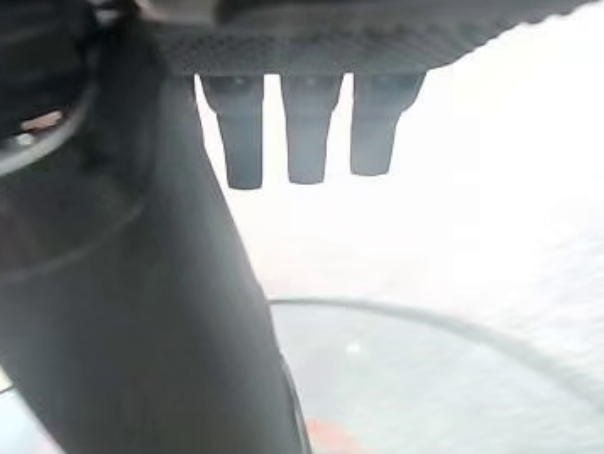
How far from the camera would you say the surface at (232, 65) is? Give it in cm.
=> 7.1 centimetres
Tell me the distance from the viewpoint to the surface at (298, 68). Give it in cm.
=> 7.4 centimetres
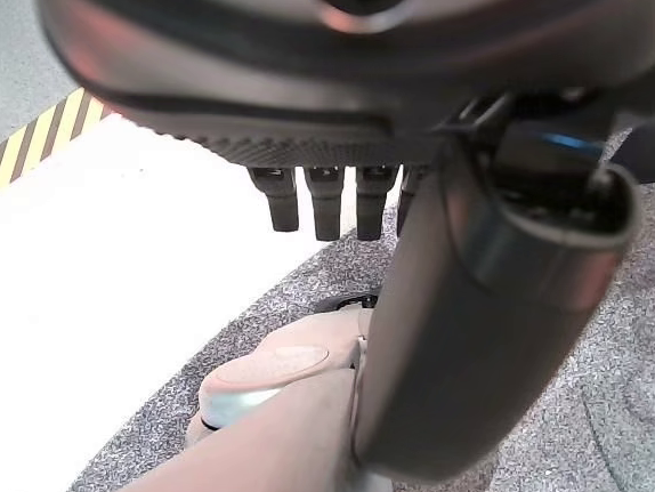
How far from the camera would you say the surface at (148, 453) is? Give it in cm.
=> 46.6 centimetres
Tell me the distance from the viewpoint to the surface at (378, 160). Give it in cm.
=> 7.9 centimetres
